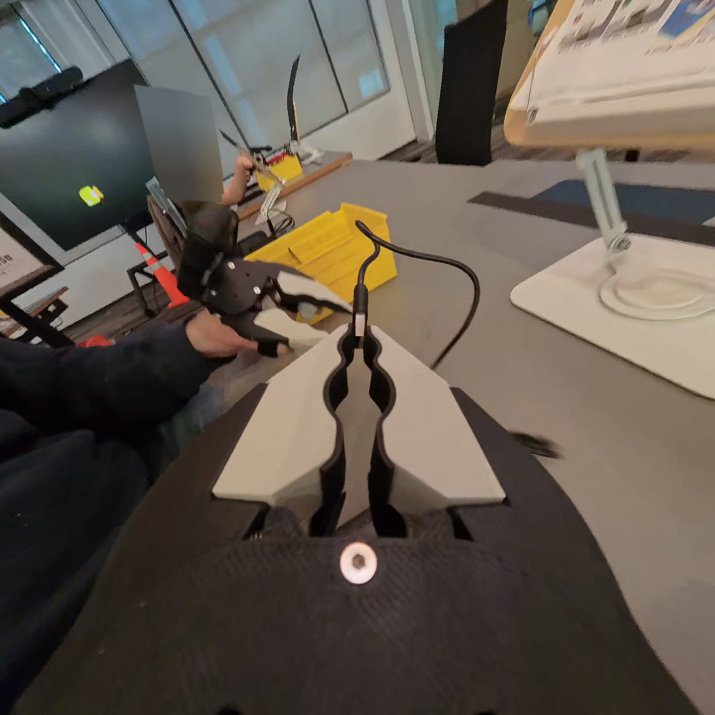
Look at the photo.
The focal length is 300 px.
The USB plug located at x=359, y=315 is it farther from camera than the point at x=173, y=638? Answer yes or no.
yes

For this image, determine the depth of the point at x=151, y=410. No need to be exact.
roughly 39 centimetres

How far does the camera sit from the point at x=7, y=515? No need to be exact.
roughly 23 centimetres

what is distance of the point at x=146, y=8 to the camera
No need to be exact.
roughly 331 centimetres

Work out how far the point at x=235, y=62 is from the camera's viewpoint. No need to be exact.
roughly 377 centimetres

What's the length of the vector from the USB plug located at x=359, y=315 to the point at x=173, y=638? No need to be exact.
roughly 12 centimetres

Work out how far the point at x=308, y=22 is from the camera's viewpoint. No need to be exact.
roughly 378 centimetres

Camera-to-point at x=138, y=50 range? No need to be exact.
roughly 345 centimetres

